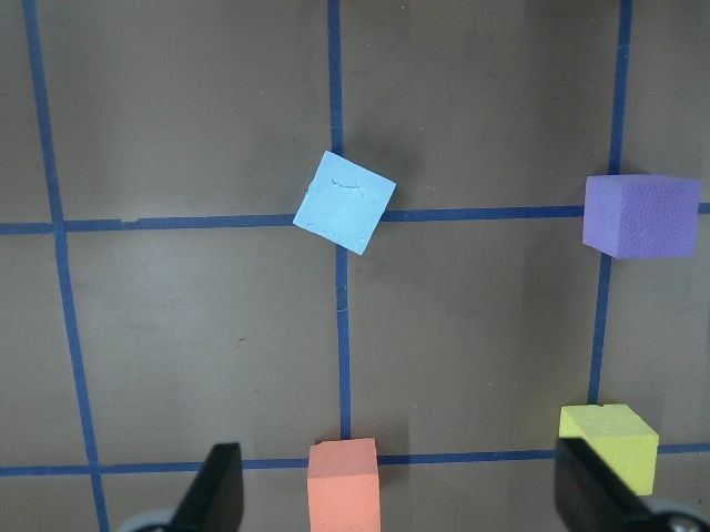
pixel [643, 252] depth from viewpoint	39.4 cm.
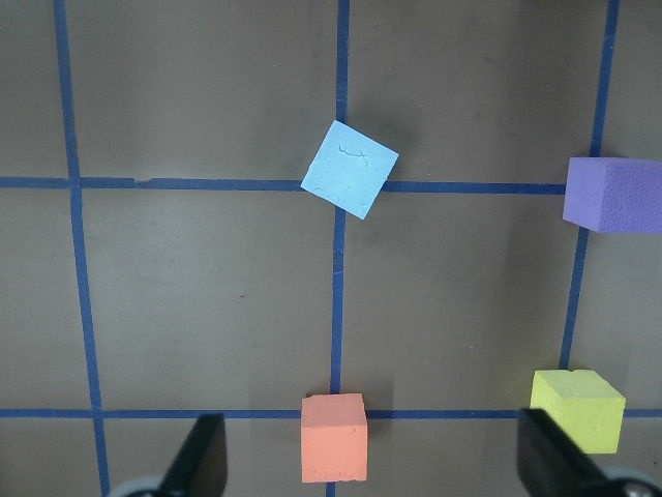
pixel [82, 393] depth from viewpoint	48.6 cm.
